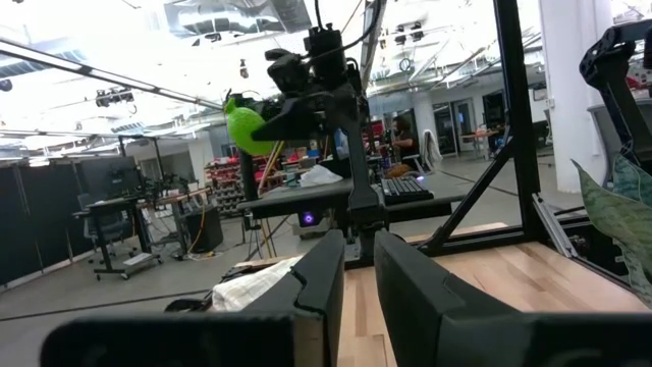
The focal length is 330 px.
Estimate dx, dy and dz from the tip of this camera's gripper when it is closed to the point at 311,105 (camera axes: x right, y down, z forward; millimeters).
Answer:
(-34, -127, 331)

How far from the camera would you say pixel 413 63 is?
484.0 centimetres

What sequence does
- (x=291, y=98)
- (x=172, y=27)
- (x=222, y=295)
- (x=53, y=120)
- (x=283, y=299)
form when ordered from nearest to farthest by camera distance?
1. (x=283, y=299)
2. (x=291, y=98)
3. (x=222, y=295)
4. (x=172, y=27)
5. (x=53, y=120)

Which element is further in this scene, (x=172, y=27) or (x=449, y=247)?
(x=172, y=27)

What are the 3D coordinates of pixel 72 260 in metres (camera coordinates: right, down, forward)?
(-3.345, 0.963, 4.262)

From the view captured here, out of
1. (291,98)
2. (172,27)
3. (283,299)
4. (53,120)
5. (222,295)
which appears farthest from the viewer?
(53,120)

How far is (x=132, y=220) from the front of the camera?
3980mm

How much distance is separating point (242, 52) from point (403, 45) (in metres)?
2.244

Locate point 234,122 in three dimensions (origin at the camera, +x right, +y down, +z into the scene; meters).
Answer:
(-0.122, -0.083, 0.428)

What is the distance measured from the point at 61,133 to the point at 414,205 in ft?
17.691

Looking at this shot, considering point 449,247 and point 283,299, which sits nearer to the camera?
point 283,299

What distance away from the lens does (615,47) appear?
560 mm

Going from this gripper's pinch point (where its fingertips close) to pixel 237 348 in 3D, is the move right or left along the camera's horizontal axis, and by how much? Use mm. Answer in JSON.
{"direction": "left", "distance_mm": 20}

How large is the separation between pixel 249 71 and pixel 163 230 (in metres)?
2.414

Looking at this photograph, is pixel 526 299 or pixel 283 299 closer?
pixel 283 299

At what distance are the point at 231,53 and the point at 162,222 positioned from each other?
239.3 cm

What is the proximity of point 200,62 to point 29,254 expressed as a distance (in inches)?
123.17

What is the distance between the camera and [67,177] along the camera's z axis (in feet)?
13.801

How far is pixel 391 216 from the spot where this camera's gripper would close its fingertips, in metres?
0.921

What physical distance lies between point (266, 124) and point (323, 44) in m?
0.158

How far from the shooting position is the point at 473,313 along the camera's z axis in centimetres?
5.7

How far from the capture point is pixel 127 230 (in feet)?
12.995

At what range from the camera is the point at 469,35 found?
15.123ft

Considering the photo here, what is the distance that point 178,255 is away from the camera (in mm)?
3989

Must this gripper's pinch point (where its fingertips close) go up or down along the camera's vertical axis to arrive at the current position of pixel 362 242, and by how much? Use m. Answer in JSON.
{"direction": "down", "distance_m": 0.112}

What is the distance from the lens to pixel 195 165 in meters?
5.048

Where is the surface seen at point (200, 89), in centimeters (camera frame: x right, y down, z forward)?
(-184.2, -139.4, 470.1)
